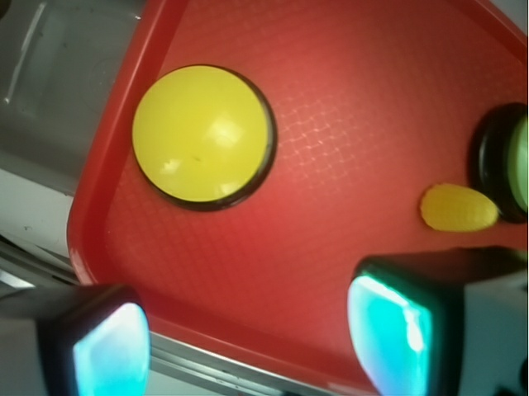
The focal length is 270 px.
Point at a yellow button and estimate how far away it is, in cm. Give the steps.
Pixel: (204, 132)
Edge pixels: (144, 96), (264, 176)
Size in pixels = √((264 − 144)² + (176 − 96)²) = 144 px
Actual size ≈ 7.5 cm
Depth = focal length × actual size ÷ size in pixels = 270 × 7.5 ÷ 144 = 14.1 cm
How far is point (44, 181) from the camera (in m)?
0.18
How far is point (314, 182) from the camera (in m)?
0.17
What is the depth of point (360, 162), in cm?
17.4
